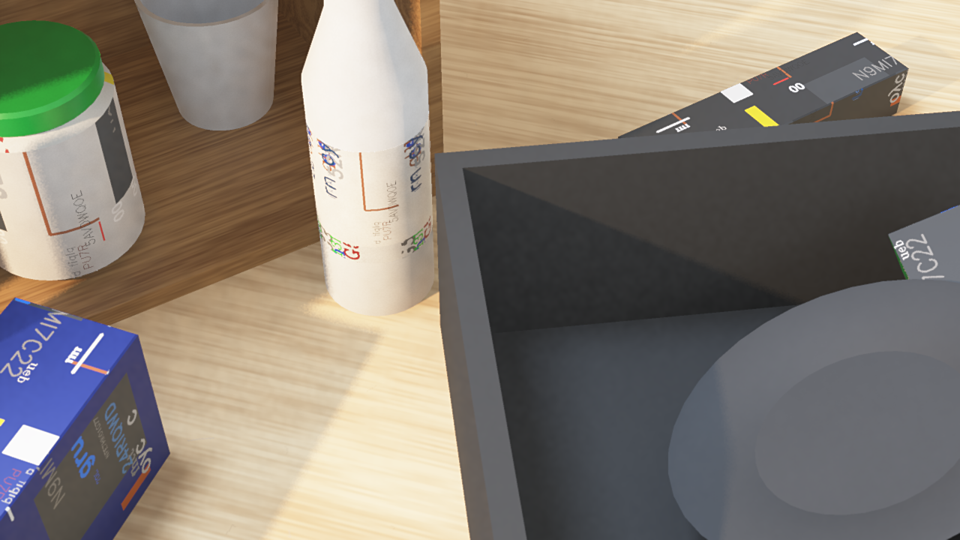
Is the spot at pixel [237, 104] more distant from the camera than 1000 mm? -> No
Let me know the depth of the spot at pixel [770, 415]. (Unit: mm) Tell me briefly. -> The depth of the spot at pixel [770, 415] is 613 mm.
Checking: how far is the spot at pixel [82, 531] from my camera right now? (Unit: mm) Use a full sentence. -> From the lens, the spot at pixel [82, 531] is about 601 mm away.
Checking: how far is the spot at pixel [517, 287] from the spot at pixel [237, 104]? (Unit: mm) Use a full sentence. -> The estimated distance from the spot at pixel [237, 104] to the spot at pixel [517, 287] is 223 mm.
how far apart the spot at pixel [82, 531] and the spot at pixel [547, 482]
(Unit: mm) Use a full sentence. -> The 3D distance between the spot at pixel [82, 531] and the spot at pixel [547, 482] comes to 213 mm.
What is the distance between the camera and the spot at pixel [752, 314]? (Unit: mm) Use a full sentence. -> The camera is separated from the spot at pixel [752, 314] by 726 mm.
